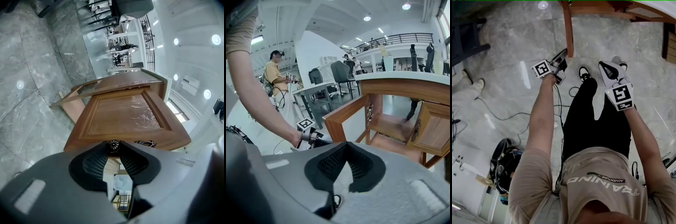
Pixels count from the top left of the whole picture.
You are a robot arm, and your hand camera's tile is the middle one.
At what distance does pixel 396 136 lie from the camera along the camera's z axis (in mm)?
299

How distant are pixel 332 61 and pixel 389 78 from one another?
410.4cm

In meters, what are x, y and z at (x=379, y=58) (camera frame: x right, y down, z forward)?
(3.680, -5.067, 4.439)

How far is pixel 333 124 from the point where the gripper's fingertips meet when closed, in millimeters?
117

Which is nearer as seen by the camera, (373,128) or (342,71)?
(373,128)

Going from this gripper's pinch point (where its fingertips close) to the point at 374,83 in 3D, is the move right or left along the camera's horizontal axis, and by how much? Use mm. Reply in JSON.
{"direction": "right", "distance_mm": 160}

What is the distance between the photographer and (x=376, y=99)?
46.4 cm

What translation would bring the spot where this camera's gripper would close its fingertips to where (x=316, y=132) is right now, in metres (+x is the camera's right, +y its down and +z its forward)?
(-0.100, 0.039, 0.173)

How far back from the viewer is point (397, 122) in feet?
1.246

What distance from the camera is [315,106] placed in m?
1.130

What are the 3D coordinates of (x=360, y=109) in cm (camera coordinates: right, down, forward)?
(10.6, -1.2, 30.8)

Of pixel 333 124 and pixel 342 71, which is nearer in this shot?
pixel 333 124

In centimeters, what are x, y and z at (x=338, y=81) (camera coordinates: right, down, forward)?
(0.4, -66.1, 136.8)

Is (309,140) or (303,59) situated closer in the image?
(309,140)

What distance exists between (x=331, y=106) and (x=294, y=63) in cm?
479.6

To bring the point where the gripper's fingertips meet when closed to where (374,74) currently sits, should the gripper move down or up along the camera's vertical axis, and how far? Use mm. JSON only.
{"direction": "up", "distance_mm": 210}

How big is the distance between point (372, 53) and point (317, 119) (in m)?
6.632

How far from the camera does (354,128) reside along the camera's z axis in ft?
1.019

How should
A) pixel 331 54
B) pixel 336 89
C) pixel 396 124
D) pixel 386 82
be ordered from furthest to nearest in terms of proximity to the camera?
pixel 331 54
pixel 336 89
pixel 396 124
pixel 386 82

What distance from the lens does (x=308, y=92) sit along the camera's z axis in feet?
3.192

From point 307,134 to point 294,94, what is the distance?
6.112 feet

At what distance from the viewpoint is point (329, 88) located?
2.022 m

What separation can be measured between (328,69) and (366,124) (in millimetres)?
1545

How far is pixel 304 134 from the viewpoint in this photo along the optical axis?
258 mm

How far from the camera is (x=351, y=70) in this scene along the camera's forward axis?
1813 millimetres

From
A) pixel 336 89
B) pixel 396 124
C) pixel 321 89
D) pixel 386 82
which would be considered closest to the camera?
pixel 386 82

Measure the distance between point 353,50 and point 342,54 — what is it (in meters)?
3.288
